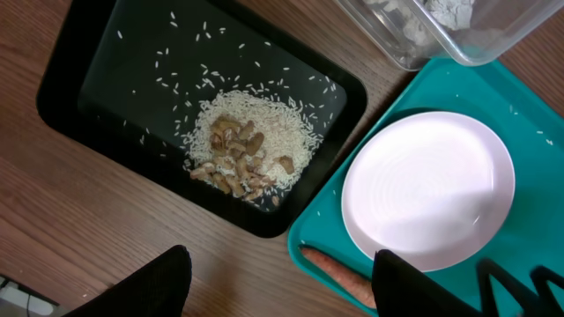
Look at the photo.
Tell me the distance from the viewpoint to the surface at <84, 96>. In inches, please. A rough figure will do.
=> 12 in, roughly.
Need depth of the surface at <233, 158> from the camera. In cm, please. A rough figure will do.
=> About 30 cm from the camera.
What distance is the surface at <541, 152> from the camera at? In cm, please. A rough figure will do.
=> Maybe 32 cm.
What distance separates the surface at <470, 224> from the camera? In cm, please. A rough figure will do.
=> The depth is 33 cm.
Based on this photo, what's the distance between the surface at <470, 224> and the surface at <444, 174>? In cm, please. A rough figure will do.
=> Approximately 7 cm.
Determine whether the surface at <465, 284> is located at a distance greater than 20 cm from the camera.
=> yep
